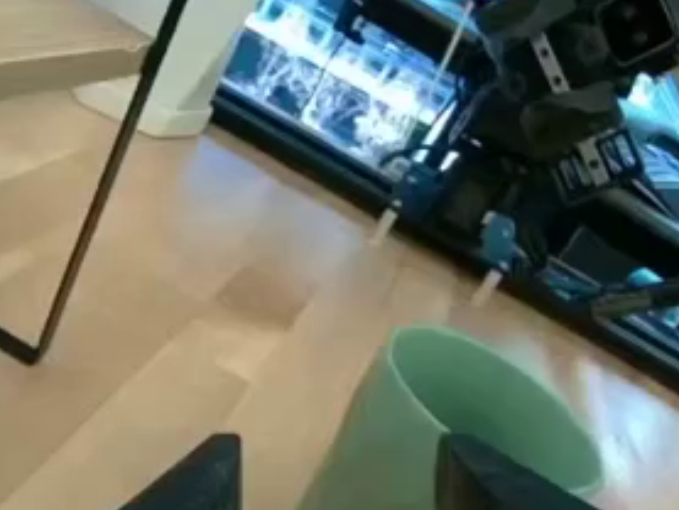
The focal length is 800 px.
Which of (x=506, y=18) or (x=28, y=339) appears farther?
(x=506, y=18)

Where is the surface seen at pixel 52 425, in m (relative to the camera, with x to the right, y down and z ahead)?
(-0.118, 0.070, 0.310)

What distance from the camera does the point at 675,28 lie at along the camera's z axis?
0.552m

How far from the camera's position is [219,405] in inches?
15.02

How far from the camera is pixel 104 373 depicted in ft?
1.169

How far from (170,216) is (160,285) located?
9.9 cm

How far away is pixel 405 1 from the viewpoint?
128.8 centimetres

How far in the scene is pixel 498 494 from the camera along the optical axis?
85mm

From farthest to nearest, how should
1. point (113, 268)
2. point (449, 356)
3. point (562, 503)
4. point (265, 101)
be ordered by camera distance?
point (265, 101) → point (113, 268) → point (449, 356) → point (562, 503)

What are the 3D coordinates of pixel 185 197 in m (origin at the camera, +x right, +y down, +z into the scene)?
(-0.116, -0.042, 0.588)

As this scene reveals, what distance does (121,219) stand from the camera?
0.506m

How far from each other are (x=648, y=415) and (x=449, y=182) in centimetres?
26.0

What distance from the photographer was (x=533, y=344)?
68.6 centimetres

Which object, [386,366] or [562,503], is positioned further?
[386,366]

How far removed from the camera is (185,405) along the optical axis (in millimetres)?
368

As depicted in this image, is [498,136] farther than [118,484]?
Yes

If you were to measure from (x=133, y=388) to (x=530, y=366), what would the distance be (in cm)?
37.1

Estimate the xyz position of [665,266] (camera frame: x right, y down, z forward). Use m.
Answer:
(0.423, 0.018, 1.087)

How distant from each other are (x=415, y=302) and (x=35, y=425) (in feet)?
1.223

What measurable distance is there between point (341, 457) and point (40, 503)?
112 mm

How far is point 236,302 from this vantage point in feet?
1.586

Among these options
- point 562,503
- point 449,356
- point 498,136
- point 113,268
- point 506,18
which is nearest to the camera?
point 562,503

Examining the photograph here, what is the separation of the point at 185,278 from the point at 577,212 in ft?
0.949
